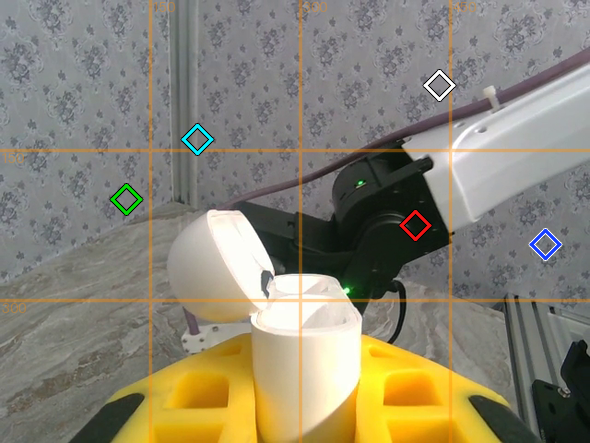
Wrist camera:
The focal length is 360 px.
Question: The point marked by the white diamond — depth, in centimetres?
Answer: 59.4

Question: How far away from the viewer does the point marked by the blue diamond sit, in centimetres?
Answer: 61.1

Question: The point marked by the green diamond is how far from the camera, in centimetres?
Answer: 73.0

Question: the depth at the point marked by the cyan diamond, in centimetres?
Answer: 81.5

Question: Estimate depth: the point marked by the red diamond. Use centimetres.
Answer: 21.7

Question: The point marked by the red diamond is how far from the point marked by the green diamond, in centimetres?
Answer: 65.8

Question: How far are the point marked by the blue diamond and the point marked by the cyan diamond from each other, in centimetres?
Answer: 71.3

